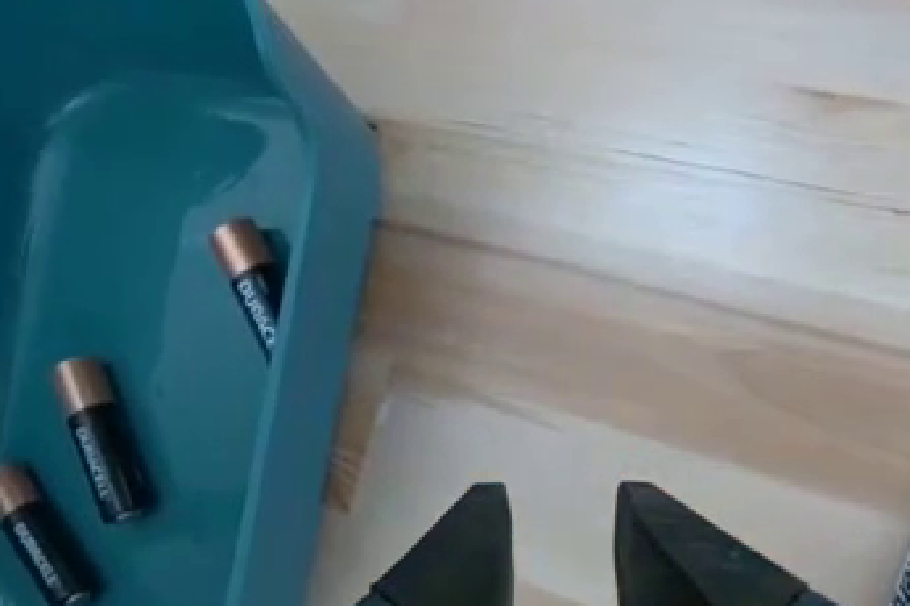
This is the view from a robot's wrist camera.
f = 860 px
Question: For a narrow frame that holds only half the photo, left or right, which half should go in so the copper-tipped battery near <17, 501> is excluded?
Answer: right

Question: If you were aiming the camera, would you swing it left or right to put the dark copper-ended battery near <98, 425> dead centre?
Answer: left

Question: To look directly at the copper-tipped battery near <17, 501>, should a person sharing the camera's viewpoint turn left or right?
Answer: left

